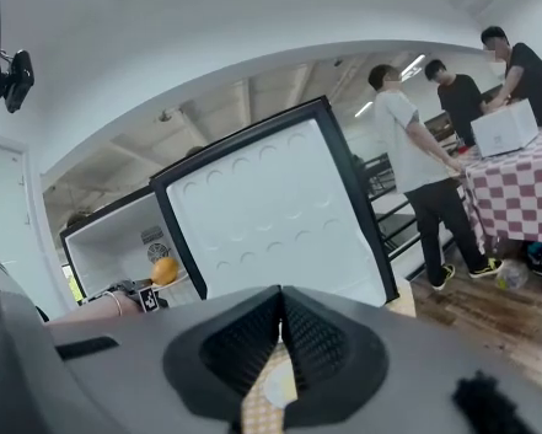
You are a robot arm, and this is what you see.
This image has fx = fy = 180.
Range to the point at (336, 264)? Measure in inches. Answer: ~13.1 in
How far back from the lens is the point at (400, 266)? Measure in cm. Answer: ~138.1 cm
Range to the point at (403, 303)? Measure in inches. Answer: ~13.8 in
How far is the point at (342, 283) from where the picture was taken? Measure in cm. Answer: ~33.4 cm
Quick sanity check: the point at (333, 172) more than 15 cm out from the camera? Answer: yep
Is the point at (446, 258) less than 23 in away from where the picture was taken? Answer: nope
